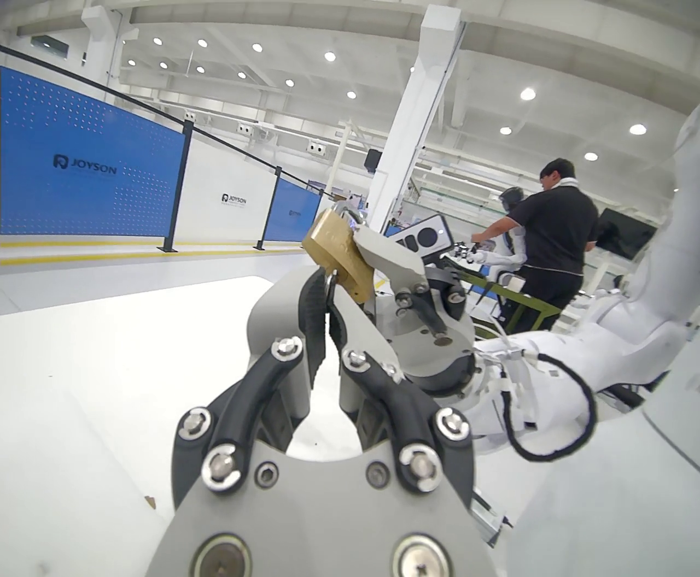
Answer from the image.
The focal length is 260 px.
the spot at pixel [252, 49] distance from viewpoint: 5.0 m.
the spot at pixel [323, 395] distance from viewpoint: 0.4 m.
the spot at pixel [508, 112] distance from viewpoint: 4.4 m.
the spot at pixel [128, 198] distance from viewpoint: 2.0 m.
